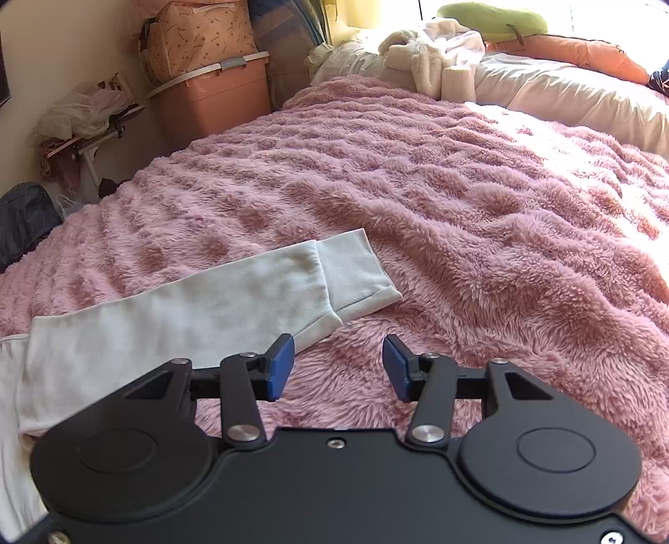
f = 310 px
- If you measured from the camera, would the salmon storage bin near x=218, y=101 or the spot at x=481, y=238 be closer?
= spot at x=481, y=238
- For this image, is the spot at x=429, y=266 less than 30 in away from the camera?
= yes
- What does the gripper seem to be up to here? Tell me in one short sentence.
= It seems to be handling or folding a white garment laid out on a bed.
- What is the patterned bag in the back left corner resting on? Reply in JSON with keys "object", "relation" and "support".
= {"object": "patterned bag", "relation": "on", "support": "lidded storage bin"}
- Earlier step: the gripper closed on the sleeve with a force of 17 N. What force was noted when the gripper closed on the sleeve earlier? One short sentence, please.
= The gripper closed on the sleeve with a force of 17 N.
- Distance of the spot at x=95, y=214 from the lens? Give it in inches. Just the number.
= 24.2
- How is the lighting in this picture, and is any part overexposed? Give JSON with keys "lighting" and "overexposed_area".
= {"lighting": "bright daylight", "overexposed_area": "top right, near the window"}
